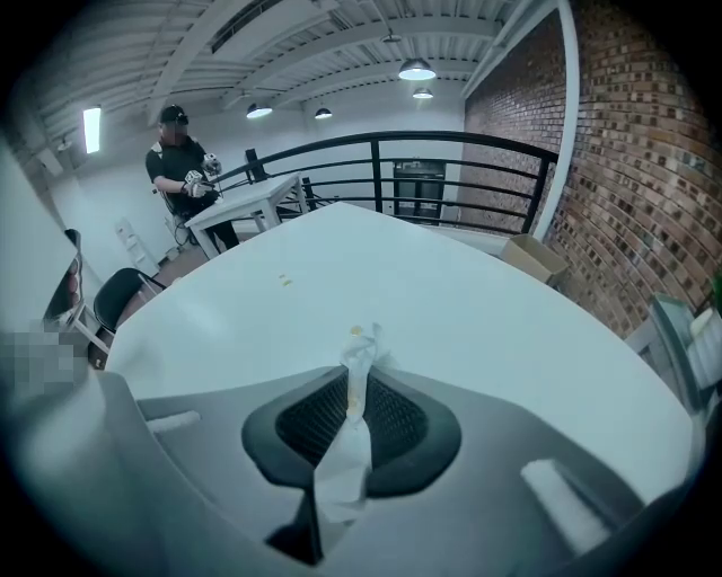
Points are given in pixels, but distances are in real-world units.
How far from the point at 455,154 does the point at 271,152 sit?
5.42 meters

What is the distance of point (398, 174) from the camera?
4.93 meters

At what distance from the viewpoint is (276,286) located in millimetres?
184

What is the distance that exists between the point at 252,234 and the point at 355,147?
3976 millimetres

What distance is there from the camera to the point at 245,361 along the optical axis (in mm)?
118

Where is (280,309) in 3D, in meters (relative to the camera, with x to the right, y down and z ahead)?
(-0.078, 0.032, 0.158)

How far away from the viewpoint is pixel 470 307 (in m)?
0.14

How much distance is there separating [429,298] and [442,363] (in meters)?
0.06

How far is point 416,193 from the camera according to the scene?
519.8cm

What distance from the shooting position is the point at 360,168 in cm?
419.7

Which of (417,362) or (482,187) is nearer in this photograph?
(417,362)

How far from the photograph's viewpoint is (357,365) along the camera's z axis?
111mm

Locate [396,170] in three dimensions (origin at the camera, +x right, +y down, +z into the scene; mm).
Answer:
(1243, -3457, 4873)

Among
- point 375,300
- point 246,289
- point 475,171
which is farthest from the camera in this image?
point 475,171

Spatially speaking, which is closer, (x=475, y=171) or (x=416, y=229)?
(x=416, y=229)

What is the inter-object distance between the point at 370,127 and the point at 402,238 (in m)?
5.69

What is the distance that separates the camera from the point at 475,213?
288.3 centimetres
